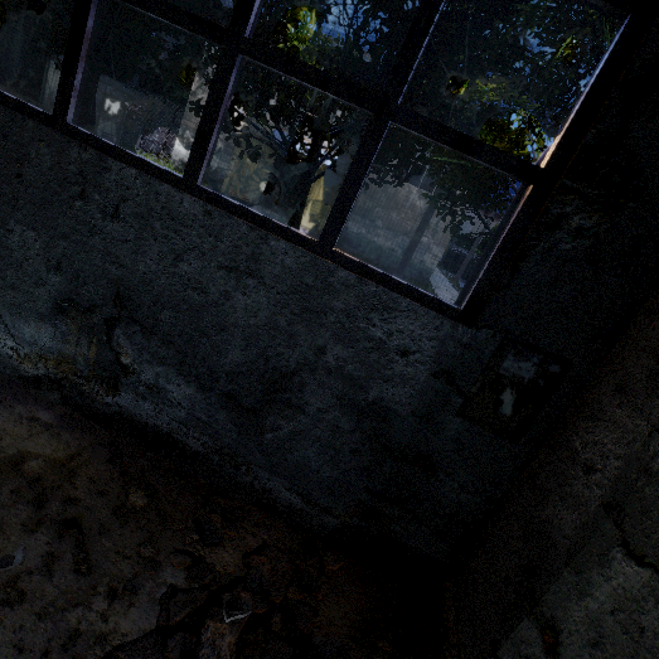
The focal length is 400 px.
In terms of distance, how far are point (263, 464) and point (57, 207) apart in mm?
3113

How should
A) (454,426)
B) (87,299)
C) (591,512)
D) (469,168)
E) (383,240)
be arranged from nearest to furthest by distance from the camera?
(591,512), (454,426), (87,299), (469,168), (383,240)

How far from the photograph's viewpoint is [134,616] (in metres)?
2.83

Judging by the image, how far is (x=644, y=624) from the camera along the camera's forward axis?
6.60 ft

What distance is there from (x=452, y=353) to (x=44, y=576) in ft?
11.3

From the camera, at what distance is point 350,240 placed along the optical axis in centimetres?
2560

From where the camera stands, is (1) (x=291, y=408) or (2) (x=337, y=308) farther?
(1) (x=291, y=408)

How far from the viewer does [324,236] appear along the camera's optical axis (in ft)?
11.1

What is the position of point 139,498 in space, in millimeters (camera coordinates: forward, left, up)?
(3670, 1729, -1533)

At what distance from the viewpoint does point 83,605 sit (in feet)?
9.06

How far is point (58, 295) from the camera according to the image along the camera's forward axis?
154 inches

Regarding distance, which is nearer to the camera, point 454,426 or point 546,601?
point 546,601

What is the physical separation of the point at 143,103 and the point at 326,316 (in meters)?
29.3

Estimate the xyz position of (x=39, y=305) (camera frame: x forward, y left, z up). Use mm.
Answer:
(3975, 2893, 241)

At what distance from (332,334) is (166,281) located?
5.24 ft

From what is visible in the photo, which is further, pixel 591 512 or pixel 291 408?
pixel 291 408

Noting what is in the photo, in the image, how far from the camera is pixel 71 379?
13.6 ft

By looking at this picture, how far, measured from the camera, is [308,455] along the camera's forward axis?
389cm

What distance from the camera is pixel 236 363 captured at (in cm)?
377

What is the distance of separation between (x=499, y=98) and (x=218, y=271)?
270 inches

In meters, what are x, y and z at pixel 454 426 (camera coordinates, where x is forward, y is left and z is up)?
(3.56, -1.09, -0.85)

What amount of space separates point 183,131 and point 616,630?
29.6m

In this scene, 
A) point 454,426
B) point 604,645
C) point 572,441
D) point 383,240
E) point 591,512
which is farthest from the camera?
point 383,240
